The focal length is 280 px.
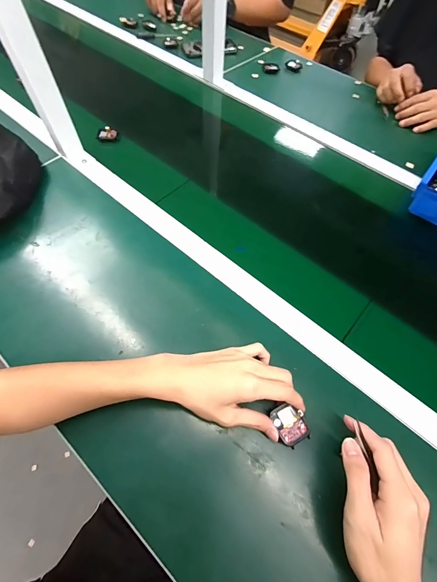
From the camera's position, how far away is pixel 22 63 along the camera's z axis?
1.426 feet

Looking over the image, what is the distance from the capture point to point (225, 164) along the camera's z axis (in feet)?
4.775

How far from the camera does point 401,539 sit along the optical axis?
0.800 ft

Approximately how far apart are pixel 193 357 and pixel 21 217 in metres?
0.418

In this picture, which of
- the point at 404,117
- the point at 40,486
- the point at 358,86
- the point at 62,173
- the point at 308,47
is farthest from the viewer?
the point at 308,47

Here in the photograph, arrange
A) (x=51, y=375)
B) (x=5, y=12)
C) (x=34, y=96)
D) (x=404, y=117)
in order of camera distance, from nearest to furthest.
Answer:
(x=51, y=375) < (x=5, y=12) < (x=34, y=96) < (x=404, y=117)

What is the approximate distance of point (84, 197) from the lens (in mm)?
627

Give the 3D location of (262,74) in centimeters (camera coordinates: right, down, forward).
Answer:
(12.8, -63.6, 80.6)

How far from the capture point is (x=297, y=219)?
1432mm

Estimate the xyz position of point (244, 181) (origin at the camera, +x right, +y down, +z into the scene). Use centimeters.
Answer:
(14.0, -58.3, 146.5)

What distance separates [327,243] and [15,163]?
1.273 meters

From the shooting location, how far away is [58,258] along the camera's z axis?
667 millimetres

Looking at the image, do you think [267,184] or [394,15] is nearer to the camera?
[394,15]

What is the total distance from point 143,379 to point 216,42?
791 millimetres

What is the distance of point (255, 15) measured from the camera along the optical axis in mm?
980

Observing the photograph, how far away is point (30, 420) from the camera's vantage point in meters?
0.318

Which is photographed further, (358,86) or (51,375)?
(358,86)

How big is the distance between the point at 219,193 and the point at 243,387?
1.404 m

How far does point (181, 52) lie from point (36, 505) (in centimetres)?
159.7

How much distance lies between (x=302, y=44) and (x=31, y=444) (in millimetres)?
3064

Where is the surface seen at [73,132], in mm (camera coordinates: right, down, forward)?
(-286, -313, 545)

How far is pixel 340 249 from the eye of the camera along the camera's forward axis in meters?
1.326

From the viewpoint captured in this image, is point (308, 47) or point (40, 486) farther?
point (308, 47)
